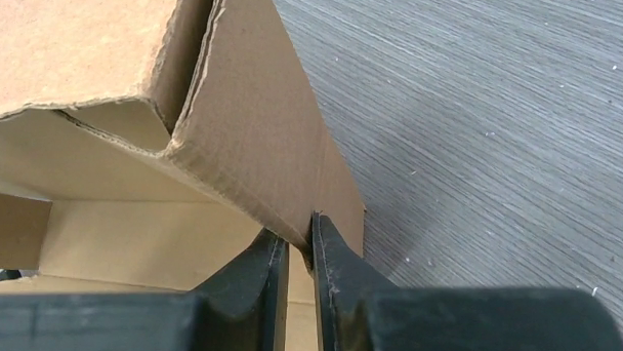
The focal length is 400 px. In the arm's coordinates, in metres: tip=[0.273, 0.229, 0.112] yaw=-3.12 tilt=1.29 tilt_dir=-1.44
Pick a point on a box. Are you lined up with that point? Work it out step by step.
Box: at (149, 101)
Spot straight below the gripper: (298, 220)
Gap right in the picture ≈ 0.007 m (measured in the arm's xy plane; from this camera angle, the point appears left of the landing spot)
Gap up in the picture ≈ -0.003 m
Picture right, in the arm's axes = (cos(yaw), sin(yaw)) = (cos(-3.12), sin(-3.12)) = (-1.000, -0.022)
Picture up, in the arm's axes = (-sin(yaw), cos(yaw)) = (0.022, -1.000)
Move = gap right * picture right + gap up * picture up = 0.007 * (-1.000, -0.022) + (-0.003) * (0.022, -1.000) = (-0.007, 0.003) m
Goal = tip + move = (0.273, 0.229) + (-0.007, 0.003) = (0.266, 0.232) m
Length of the move = sqrt((-0.007)^2 + 0.003^2) = 0.008 m
Lined up (within 0.02 m)? 0.008 < 0.02, so yes
